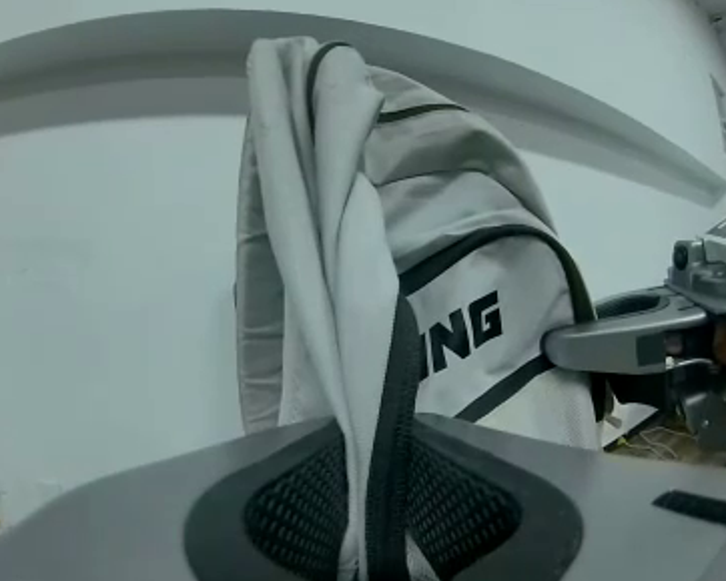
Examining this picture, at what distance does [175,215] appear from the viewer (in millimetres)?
547

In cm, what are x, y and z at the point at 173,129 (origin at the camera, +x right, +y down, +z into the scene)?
(-39.6, -33.1, 52.0)

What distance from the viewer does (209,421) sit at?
2.022ft

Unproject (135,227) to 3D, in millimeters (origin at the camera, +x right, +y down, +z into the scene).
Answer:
(-466, -123, 527)

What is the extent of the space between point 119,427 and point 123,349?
0.198m

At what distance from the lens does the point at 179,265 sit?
562 millimetres

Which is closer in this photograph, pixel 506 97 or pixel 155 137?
pixel 155 137

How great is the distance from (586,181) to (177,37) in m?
1.208

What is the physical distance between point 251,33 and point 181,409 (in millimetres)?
800

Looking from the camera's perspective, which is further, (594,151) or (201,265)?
(594,151)

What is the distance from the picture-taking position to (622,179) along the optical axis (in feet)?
2.982

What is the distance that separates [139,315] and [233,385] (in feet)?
0.818

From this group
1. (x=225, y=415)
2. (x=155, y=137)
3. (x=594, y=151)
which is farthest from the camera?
(x=594, y=151)

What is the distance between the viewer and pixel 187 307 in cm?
57.7

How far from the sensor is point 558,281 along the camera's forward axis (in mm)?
168

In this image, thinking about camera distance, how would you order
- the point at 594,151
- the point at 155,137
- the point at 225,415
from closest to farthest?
the point at 155,137 → the point at 225,415 → the point at 594,151

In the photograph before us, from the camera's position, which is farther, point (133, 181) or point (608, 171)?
point (608, 171)

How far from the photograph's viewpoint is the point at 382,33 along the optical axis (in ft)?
1.567

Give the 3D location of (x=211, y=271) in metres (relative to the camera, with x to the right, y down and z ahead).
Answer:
(-0.310, -0.036, 0.582)

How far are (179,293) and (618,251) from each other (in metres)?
1.396

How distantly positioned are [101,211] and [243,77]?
1.365 ft

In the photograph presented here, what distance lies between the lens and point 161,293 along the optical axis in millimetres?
559

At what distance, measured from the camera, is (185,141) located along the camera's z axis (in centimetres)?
53.1
